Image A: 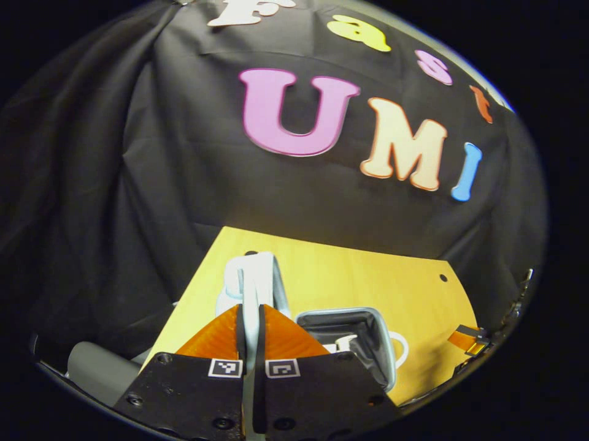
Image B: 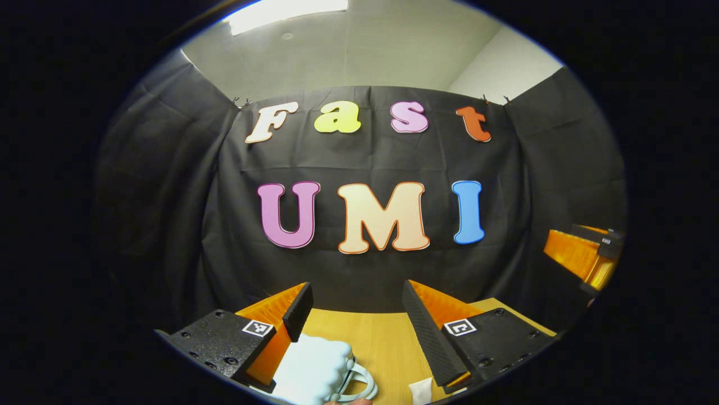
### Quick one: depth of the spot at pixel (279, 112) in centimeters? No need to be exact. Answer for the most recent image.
83 centimetres

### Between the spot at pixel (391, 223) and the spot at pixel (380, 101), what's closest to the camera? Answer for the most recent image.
The spot at pixel (391, 223)

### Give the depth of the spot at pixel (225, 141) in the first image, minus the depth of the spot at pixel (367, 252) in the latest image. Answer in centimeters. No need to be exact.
-16 centimetres

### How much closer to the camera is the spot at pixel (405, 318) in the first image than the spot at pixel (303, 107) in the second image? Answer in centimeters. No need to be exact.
36 centimetres

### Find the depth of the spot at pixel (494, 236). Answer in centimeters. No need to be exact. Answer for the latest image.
63 centimetres

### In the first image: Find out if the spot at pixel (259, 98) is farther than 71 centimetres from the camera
Nope

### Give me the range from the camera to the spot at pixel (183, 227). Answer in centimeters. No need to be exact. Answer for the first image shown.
68 centimetres

